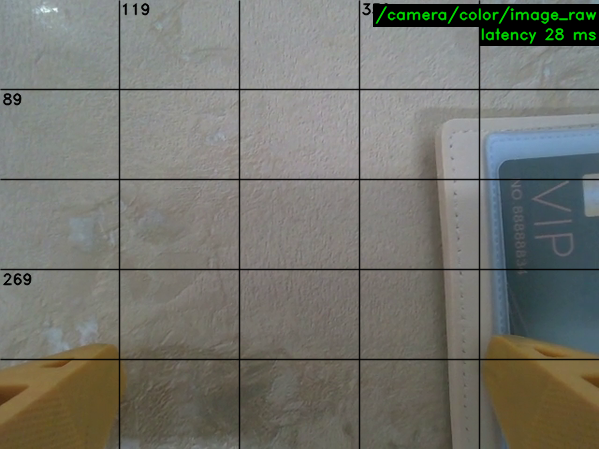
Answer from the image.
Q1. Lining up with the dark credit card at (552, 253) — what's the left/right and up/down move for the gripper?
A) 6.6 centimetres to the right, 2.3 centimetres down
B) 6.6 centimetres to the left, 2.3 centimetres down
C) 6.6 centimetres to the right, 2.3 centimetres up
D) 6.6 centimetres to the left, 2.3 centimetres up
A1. C

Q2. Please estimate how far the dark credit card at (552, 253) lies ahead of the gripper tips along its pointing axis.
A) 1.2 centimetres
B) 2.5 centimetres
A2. A

